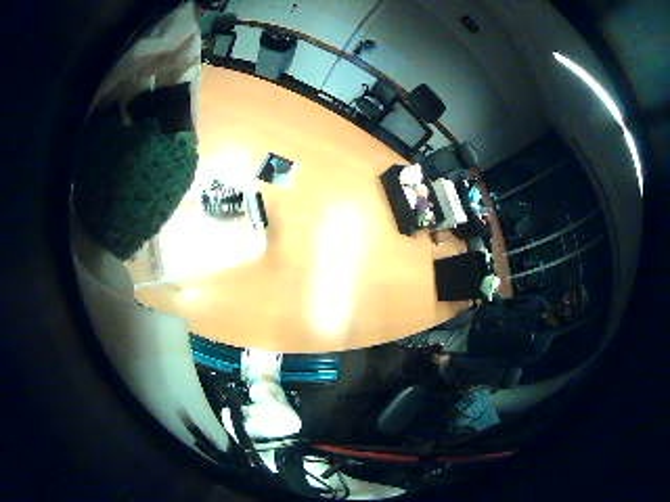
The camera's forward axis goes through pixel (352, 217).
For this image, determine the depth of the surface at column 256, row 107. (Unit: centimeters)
Approximately 65.8 cm.
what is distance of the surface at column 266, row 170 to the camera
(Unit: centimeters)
The camera is 58.4 cm from the surface at column 266, row 170.
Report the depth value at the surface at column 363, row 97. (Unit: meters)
The depth is 1.954 m.
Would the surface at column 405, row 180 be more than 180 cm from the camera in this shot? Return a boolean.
False
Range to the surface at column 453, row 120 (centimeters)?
About 223.7 cm.
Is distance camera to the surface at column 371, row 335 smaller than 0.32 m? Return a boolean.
False
